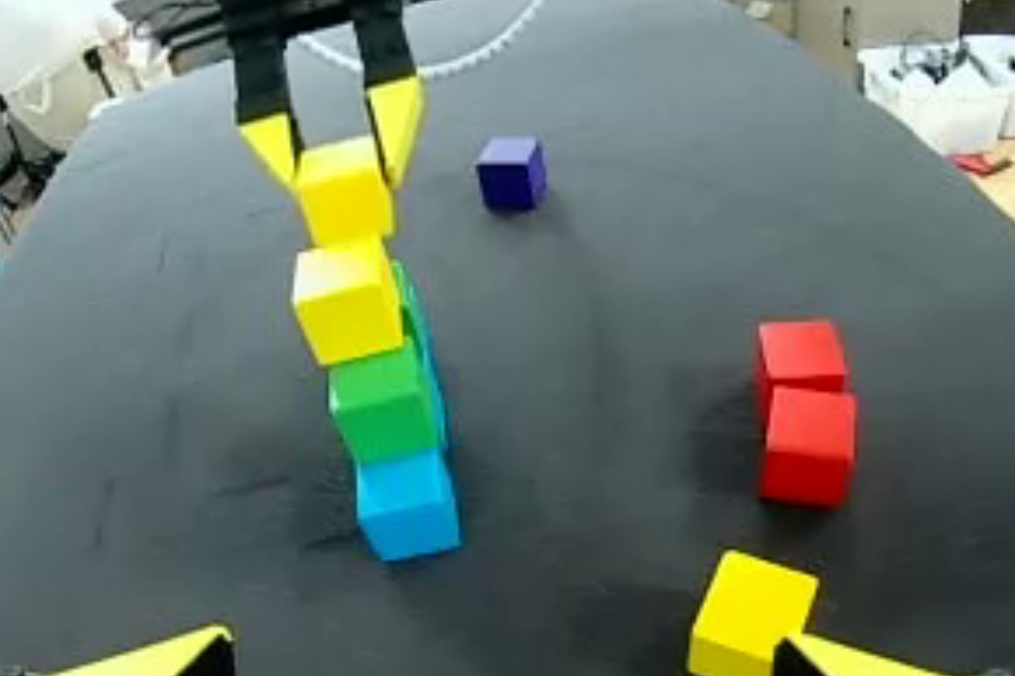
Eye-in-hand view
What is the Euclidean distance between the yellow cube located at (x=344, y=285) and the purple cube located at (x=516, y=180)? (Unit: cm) That's roughly 19.4cm.
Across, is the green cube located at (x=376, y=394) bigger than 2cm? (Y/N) Y
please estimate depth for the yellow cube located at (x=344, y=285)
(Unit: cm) It's about 23.5cm away.
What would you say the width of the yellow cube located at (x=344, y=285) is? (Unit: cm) Maybe 3.5cm.
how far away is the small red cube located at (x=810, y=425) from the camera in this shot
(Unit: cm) Roughly 23.9cm.
